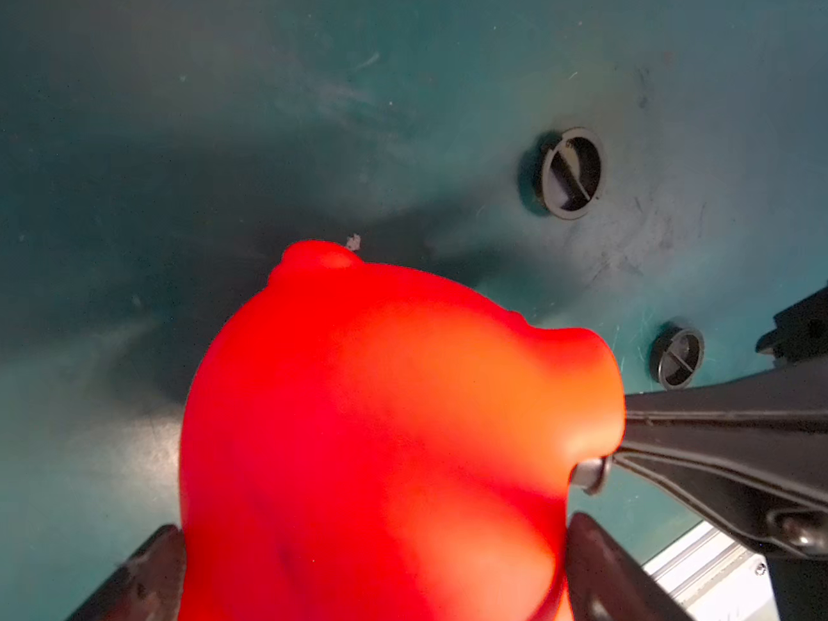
Input: how much to move the arm left or right and up or down so it lines up with the red piggy bank
a: right 0 inches and up 1 inch
b: right 0 inches and down 1 inch
Output: a
Input: Along the viewing direction, how far away is the red piggy bank?
a: 3 inches
b: 7 inches
c: 5 inches
Output: a
